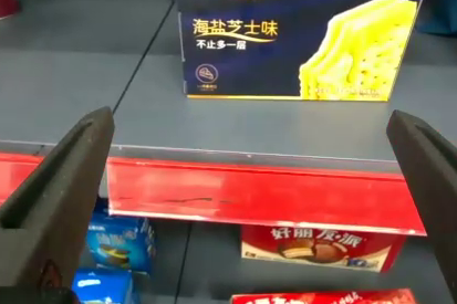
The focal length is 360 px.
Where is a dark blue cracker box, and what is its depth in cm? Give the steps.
Pixel: (300, 23)
Endpoints: (178, 15), (415, 21)
Size in pixels = √((415 − 178)² + (21 − 15)²) = 237 px
True size ≈ 17.2 cm
Depth = focal length × true size ÷ size in pixels = 360 × 17.2 ÷ 237 = 26.1 cm
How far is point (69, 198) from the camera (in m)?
0.087
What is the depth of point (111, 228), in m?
0.549
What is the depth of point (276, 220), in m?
0.254
